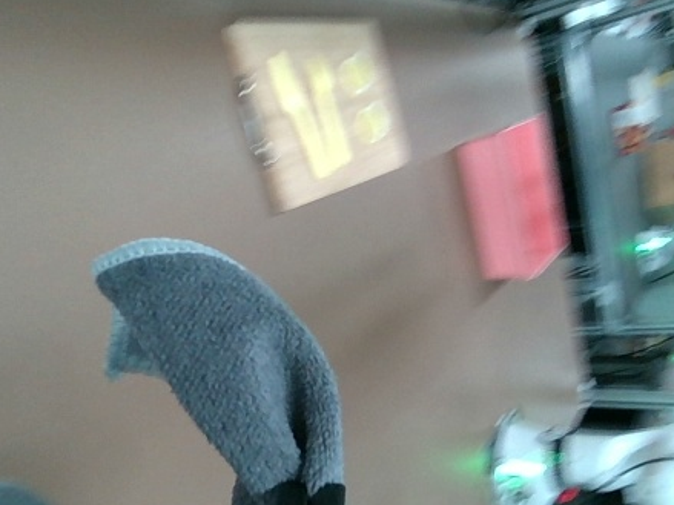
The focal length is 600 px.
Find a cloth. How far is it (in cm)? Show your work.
Location: (232, 363)
Endpoints: (108, 253), (341, 475)
Size in pixels = sqrt((341 - 108)**2 + (475 - 253)**2) = 322 px
True size ~ 8.4 cm
Distance from the camera = focal length * true size / size in pixels = 600 * 8.4 / 322 = 15.7 cm
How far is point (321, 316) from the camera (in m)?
0.854
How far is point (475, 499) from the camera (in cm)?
122.0
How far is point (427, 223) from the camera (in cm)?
113.8
